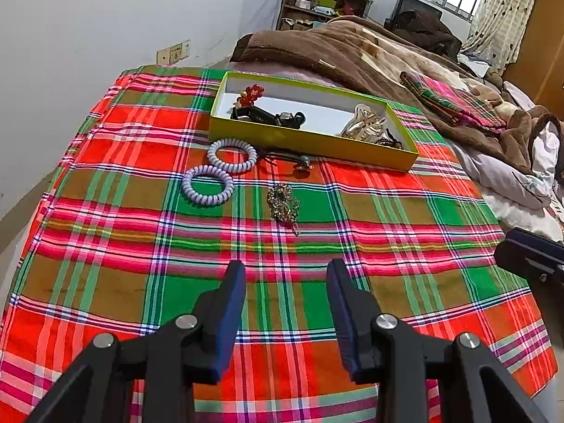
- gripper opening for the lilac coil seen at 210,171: 51 mm.
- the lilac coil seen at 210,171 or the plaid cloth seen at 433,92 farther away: The plaid cloth.
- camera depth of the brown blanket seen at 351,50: 748 mm.
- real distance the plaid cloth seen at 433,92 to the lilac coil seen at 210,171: 827 mm.
